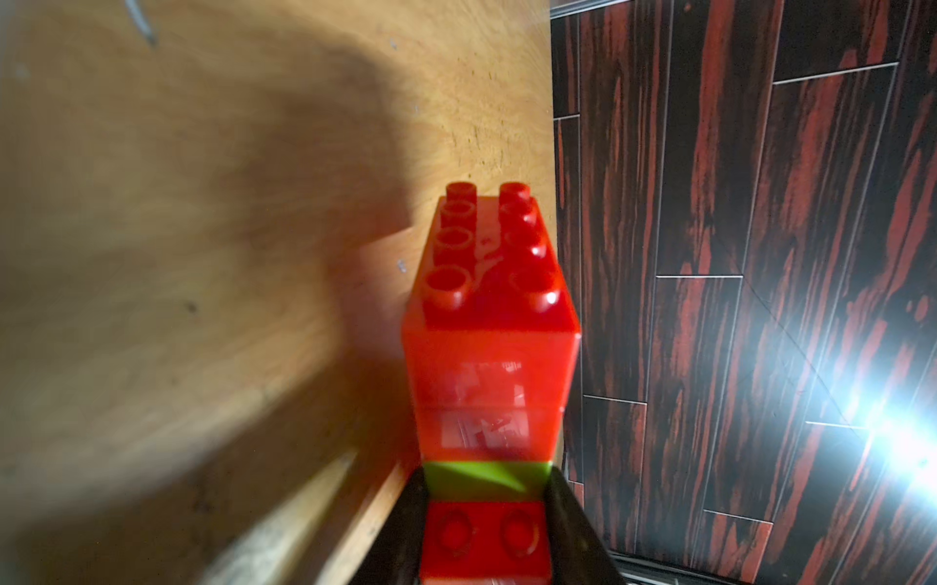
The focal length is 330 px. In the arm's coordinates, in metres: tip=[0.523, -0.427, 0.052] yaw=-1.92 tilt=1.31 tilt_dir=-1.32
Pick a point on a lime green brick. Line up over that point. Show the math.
Lime green brick: at (457, 480)
Where the gripper would land: (392, 468)
Offset right in the image ≈ -0.015 m (as if seen from straight overhead; perspective puts the point's pixel right of the landing spot)
Offset up in the image ≈ 0.005 m (as if seen from straight overhead; perspective puts the point's pixel below the landing spot)
Image right, in the arm's axes = (cos(yaw), sin(yaw)) = (cos(-1.92), sin(-1.92)) = (-0.342, -0.940)
Image up, in the arm's axes = (-sin(yaw), cos(yaw)) = (0.940, -0.342)
Move = offset right × image right + offset up × image up = -0.015 × (-0.342, -0.940) + 0.005 × (0.940, -0.342) = (0.010, 0.012) m
Goal = tip + move = (0.523, -0.427) + (0.010, 0.012) = (0.533, -0.415) m
Distance to move = √(0.010² + 0.012²) = 0.016 m
Lined up to begin with (within 0.02 m)? 0.016 < 0.02, so yes
